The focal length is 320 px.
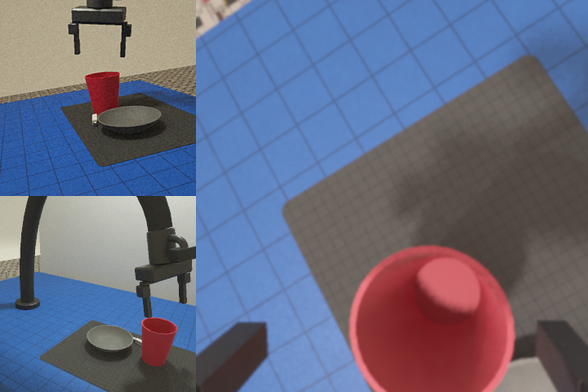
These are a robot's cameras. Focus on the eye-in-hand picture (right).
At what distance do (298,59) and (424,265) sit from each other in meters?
0.216

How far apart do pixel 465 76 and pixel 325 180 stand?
0.488 feet

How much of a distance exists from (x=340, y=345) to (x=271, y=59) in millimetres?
261

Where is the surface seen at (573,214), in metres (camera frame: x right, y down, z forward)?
(0.141, 0.014, 0.233)

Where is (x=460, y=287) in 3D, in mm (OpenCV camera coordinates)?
(54, 72, 247)

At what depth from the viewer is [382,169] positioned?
0.908ft

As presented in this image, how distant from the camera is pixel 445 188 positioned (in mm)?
261

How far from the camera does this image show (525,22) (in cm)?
25.7

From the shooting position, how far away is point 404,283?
23.3 centimetres

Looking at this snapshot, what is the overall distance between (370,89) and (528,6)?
150 millimetres

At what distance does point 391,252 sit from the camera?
0.881ft

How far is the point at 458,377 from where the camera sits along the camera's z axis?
176 mm

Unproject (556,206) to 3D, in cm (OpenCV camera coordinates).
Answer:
(12.8, 0.9, 23.7)

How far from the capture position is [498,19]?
0.263 metres

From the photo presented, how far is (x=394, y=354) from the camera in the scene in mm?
192

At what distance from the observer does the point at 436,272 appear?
0.831 ft
